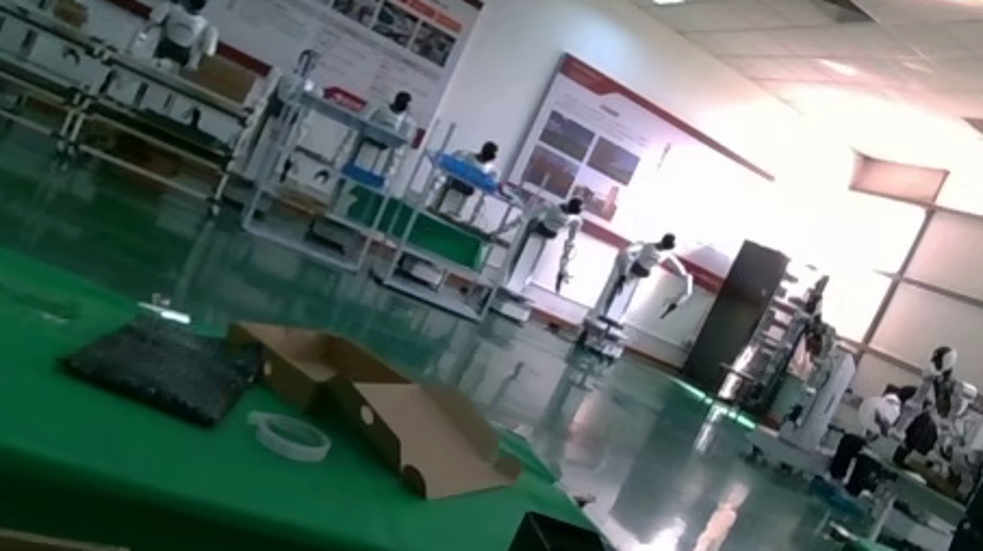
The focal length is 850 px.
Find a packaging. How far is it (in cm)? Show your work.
Location: (426, 428)
Edge pixels: (270, 325), (502, 486)
Apparent size = √((502 - 270)² + (486 - 325)²) = 282 px
Actual size ≈ 42.5 cm
Distance from the camera = focal length · actual size / apparent size = 850 · 42.5 / 282 = 128.1 cm
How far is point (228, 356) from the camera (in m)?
1.171
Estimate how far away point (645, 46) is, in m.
8.255
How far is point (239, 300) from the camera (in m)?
4.566
